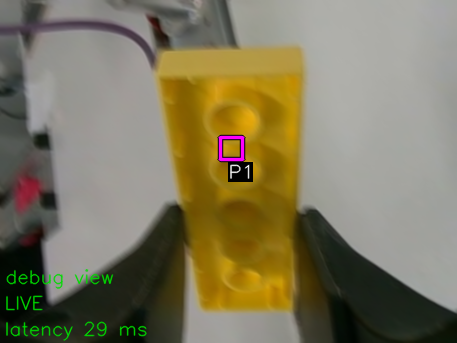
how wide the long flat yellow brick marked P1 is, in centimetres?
roughly 3.1 cm
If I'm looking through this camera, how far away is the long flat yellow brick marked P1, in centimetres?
About 12.6 cm from the camera.
